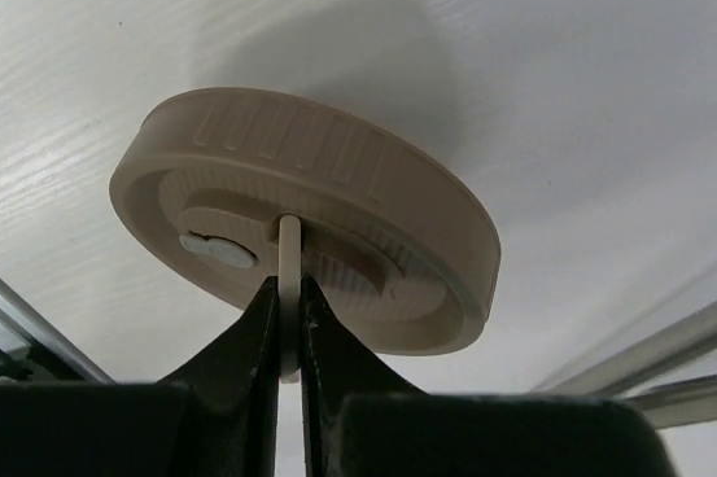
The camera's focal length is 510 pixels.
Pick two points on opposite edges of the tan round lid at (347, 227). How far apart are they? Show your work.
Physical size ≈ 9.6 cm
Endpoints: (125, 154), (495, 277)
Apparent size = √((495 − 125)² + (277 − 154)²) = 390 px
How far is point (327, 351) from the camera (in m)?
0.088
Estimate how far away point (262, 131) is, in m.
0.108
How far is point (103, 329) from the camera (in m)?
0.284
